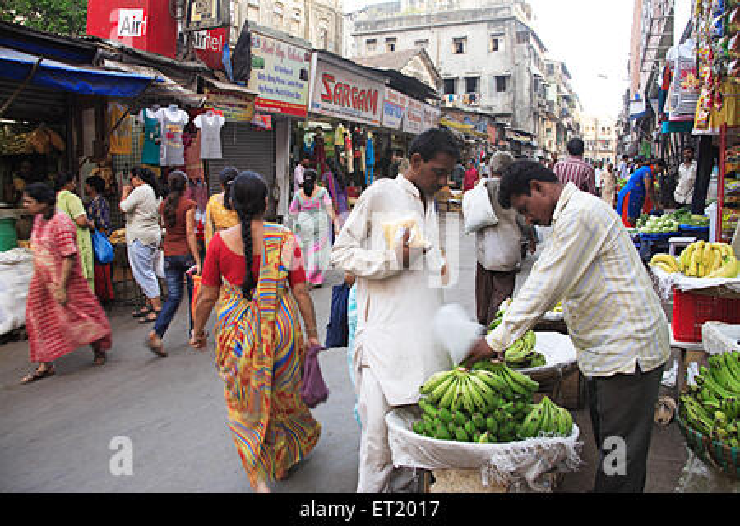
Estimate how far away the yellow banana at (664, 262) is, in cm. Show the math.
Edges: (650, 259), (680, 270)
Physical size ≈ 27.1 cm
Apparent size = √((680 - 650)² + (270 - 259)²) = 32 px
Focal length ≈ 610 px
Distance from the camera = focal length · physical size / apparent size = 610 · 27.1 / 32 = 516.6 cm
